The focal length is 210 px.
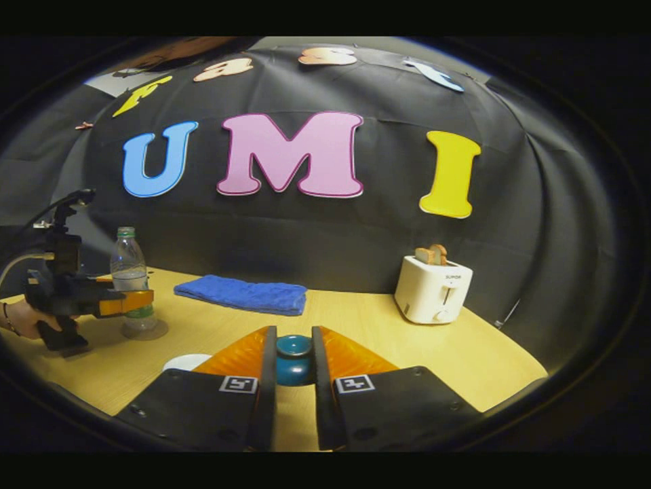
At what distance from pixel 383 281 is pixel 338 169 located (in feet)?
1.220

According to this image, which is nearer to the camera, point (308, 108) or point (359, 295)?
point (308, 108)

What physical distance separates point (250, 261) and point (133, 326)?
1.280 feet

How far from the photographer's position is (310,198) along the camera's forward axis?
50.3 cm

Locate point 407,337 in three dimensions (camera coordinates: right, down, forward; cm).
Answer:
(17.6, 20.4, 34.7)

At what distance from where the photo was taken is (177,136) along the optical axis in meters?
0.407

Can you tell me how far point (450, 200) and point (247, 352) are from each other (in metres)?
0.620

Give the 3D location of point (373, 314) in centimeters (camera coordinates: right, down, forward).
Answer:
(12.2, 18.6, 45.7)

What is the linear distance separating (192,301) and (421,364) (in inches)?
20.57

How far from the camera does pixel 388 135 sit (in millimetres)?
445

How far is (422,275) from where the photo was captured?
39.6 cm

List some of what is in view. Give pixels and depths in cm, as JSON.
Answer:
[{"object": "coaster", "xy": [148, 333], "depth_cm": 22.3}, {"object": "folded blue cloth", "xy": [243, 295], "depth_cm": 47.1}, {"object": "dark teal teacup lid", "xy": [293, 360], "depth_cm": 10.2}, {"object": "white toaster", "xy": [432, 292], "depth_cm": 37.1}]

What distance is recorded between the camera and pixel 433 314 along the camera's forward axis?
37.6 centimetres

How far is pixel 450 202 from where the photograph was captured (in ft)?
1.630

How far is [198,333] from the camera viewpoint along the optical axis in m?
0.283

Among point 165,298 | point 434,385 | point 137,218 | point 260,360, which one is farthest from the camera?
point 137,218

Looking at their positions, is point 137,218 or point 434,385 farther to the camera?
point 137,218

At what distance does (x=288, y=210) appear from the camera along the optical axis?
1.682 ft
